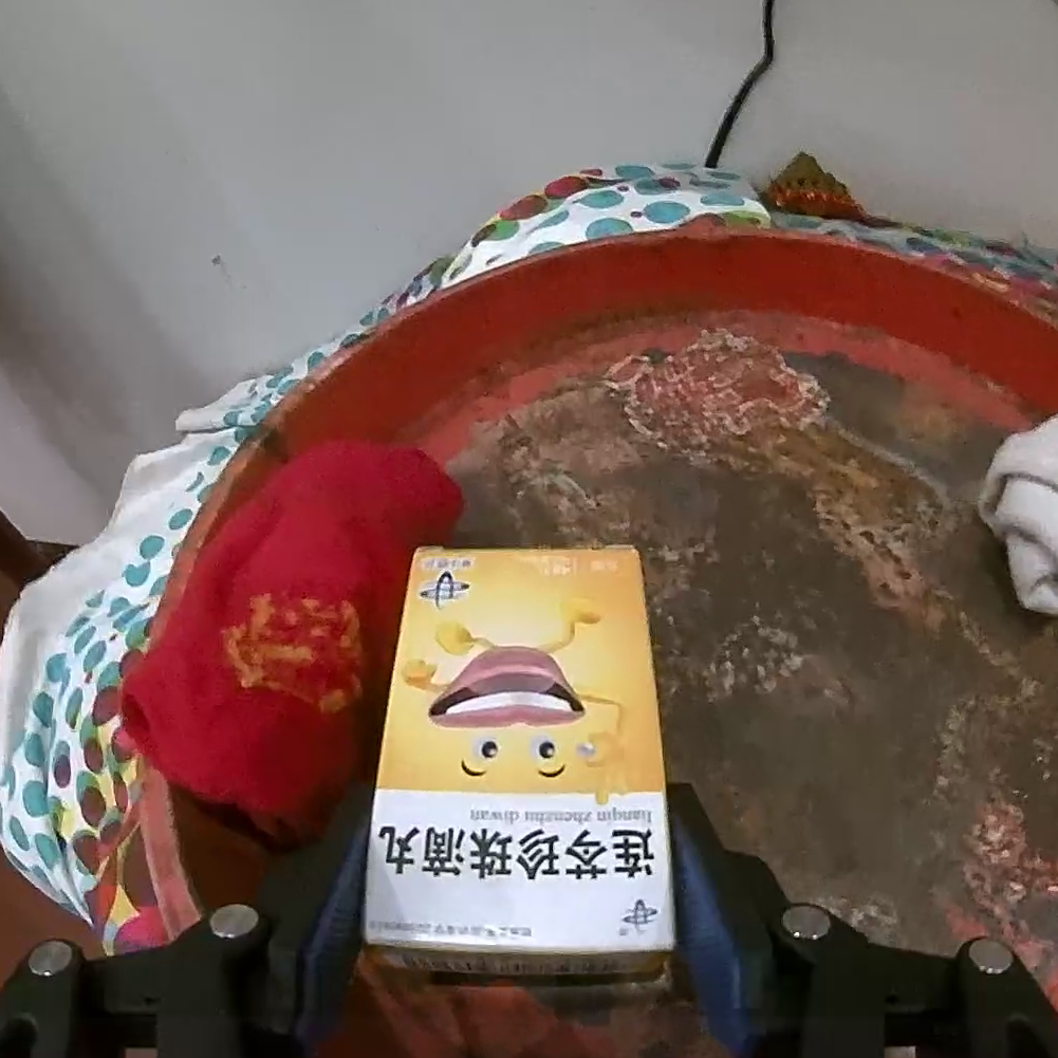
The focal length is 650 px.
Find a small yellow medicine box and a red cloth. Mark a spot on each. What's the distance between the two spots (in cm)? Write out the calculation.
Small yellow medicine box: pixel (520, 839), depth ≈ 10.5 cm
Red cloth: pixel (251, 686), depth ≈ 11.2 cm
Offset in the image plane ≈ 5.5 cm
Depth offset = 11.2 − 10.5 = 0.7 cm
Total distance = √(offset in the image plane² + depth offset²) = √(5.5² + 0.7²) = 5.5 cm
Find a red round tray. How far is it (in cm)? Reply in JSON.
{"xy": [784, 414], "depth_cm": 20.5}
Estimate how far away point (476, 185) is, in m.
0.398
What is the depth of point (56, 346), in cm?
65.4
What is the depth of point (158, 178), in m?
0.432
